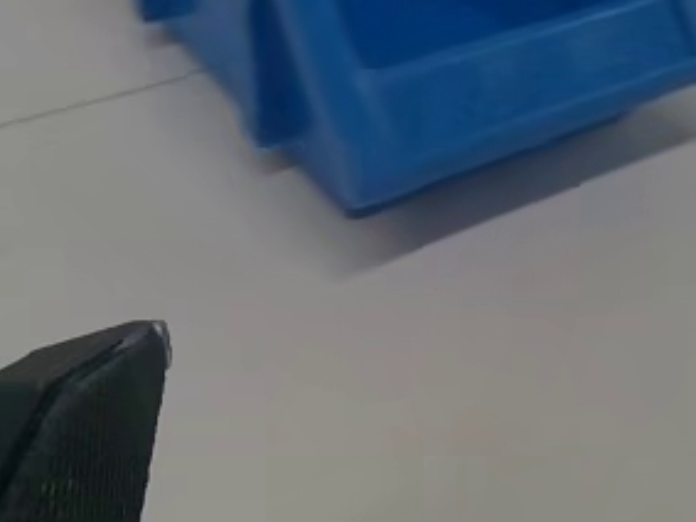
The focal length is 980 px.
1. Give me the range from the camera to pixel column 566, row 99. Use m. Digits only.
0.235
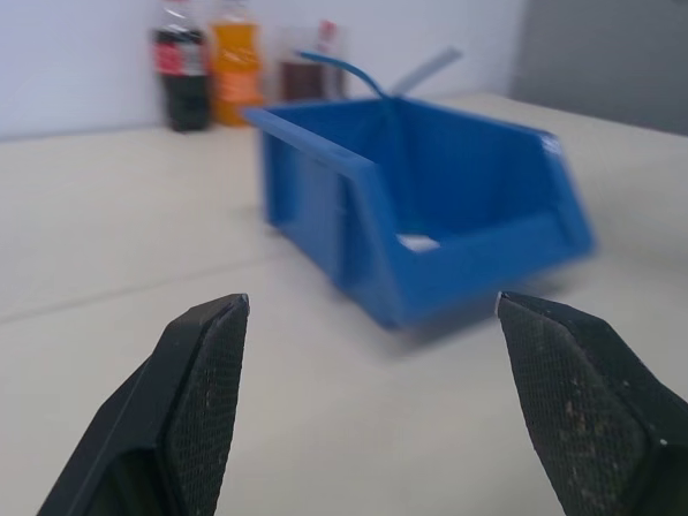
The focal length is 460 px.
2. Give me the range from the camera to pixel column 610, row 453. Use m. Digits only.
0.063
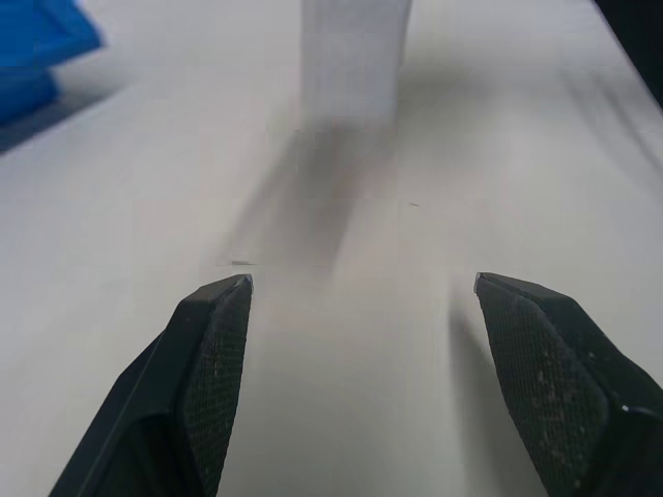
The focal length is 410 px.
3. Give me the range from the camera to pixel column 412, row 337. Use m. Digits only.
0.116
